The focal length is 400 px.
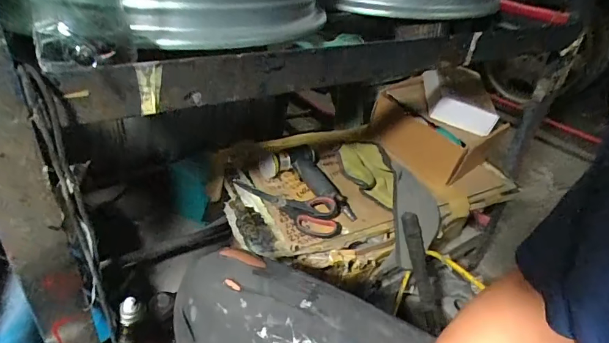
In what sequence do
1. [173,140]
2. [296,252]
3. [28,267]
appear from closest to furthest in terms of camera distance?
[28,267]
[296,252]
[173,140]

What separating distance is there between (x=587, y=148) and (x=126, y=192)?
77.12 inches

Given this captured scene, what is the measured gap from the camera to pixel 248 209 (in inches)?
27.07

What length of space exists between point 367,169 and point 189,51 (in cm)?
41.8

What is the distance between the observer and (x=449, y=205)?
2.593 feet

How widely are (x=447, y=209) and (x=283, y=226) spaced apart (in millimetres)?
344

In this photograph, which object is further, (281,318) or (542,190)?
(542,190)

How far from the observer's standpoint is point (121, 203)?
1.207 meters

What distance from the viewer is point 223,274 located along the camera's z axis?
418 millimetres

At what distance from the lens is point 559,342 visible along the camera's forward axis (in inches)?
13.52

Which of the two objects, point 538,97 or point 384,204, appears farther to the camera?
point 538,97

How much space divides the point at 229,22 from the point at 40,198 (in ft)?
0.821

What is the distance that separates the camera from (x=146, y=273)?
1.010 m

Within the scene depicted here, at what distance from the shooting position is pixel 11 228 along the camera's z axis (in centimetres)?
34.0

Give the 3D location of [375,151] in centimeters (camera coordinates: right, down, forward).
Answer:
(15.5, -4.3, 86.5)

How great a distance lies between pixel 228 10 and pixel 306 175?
37.6 centimetres

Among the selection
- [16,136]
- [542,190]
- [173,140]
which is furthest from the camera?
[542,190]

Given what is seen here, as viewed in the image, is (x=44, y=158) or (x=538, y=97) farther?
(x=538, y=97)

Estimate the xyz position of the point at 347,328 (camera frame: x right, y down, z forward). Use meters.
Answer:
(0.044, 0.159, 0.398)

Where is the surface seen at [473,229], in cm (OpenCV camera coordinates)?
(46.0, 15.9, 107.5)

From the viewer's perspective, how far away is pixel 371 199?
0.760 meters

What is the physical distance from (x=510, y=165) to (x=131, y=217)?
3.577ft

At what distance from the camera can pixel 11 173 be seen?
1.048 ft
